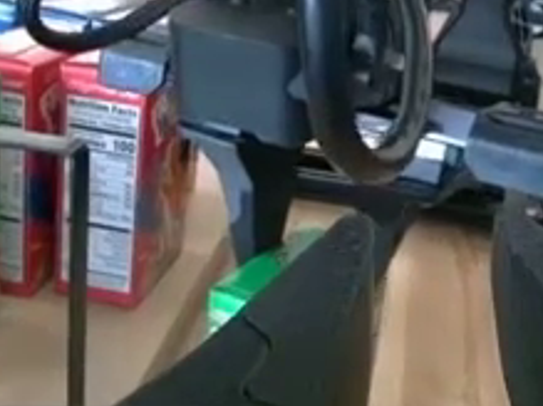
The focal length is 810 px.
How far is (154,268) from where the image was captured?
0.441m

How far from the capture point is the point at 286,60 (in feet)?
0.712

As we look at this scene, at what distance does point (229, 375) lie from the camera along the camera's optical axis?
0.213ft

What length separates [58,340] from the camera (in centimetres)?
39.5

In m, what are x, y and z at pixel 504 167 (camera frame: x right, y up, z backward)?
(0.074, 0.011, -0.249)

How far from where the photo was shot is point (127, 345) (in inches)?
15.56

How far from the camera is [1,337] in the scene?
394 mm

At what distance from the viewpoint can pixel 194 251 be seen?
0.487 m

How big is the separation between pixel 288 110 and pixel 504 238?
0.449 feet

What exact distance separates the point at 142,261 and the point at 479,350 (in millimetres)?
214

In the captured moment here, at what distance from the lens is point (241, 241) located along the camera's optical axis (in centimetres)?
31.8

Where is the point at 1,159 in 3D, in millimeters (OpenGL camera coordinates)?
(-124, 21, -392)

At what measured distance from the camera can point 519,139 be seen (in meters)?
0.245

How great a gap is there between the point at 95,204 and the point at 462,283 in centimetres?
28.1

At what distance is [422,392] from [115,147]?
0.214 metres

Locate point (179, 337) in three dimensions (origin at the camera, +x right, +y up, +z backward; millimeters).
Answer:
(-45, -68, -429)
